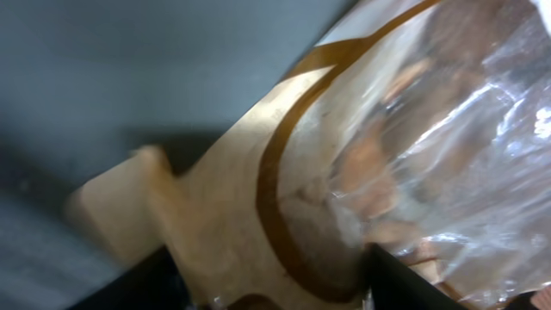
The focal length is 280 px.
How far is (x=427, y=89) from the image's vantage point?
9.7 cm

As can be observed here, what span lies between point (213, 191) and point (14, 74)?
0.062 m

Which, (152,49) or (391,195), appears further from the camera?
(391,195)

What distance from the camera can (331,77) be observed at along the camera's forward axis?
0.090 metres

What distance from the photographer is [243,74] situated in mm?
88

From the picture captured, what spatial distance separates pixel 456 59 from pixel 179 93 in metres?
0.094

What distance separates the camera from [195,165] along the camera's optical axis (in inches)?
3.54

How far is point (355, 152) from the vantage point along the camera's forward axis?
0.095m

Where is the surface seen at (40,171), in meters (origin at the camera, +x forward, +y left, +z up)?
(0.083, 0.071, -0.005)

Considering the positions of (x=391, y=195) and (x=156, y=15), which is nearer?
(x=156, y=15)

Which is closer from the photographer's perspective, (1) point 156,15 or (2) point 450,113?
(1) point 156,15

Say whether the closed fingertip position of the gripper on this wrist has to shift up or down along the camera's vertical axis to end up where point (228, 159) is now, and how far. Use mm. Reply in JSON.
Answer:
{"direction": "up", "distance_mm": 33}

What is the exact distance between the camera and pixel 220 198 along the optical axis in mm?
89

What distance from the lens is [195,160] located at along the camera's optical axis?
0.299ft

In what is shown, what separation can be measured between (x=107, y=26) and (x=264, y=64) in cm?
4.5

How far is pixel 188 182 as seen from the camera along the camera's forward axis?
89 mm

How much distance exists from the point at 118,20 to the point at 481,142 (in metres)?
0.129

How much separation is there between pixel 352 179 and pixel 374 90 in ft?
0.100

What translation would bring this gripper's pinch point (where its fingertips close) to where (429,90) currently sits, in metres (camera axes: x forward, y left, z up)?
(0.002, -0.054, 0.057)

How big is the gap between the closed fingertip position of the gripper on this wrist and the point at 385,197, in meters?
0.044

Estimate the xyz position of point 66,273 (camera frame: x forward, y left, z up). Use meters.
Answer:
(0.093, 0.071, -0.040)

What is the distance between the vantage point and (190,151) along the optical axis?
0.090 meters

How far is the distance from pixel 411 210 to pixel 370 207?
18mm

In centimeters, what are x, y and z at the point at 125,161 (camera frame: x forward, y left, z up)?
(8.7, 4.7, -0.2)

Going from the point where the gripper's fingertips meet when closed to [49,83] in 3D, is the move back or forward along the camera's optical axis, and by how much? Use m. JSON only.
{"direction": "back", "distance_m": 0.018}
